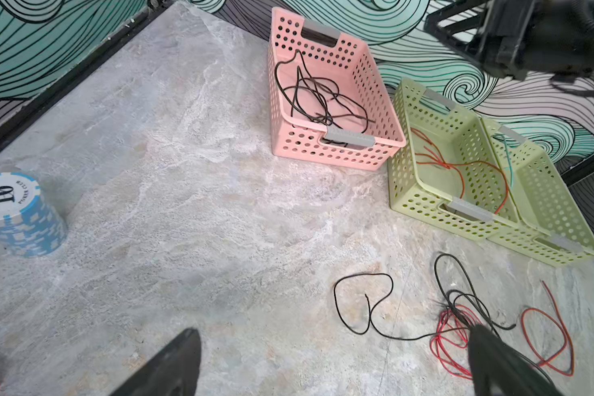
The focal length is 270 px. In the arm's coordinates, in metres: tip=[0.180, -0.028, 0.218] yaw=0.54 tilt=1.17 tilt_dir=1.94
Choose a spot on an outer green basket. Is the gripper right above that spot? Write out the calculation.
Outer green basket: pixel (426, 187)
Where the gripper would land: (239, 389)
Gap right in the picture ≈ 0.208 m
Gap up in the picture ≈ 0.223 m
Picture right, in the arm's axes = (cos(yaw), sin(yaw)) = (cos(0.54), sin(0.54)) = (0.858, 0.514)
Picture up, in the arm's axes = (-sin(yaw), cos(yaw)) = (-0.514, 0.858)
Move = gap right × picture right + gap up × picture up = 0.208 × (0.858, 0.514) + 0.223 × (-0.514, 0.858) = (0.064, 0.298) m
Target = tip + move = (0.180, -0.028) + (0.064, 0.298) = (0.244, 0.270) m
Distance to move = √(0.064² + 0.298²) = 0.305 m
Lined up (within 0.02 m)? 0.305 ≥ 0.02, so no
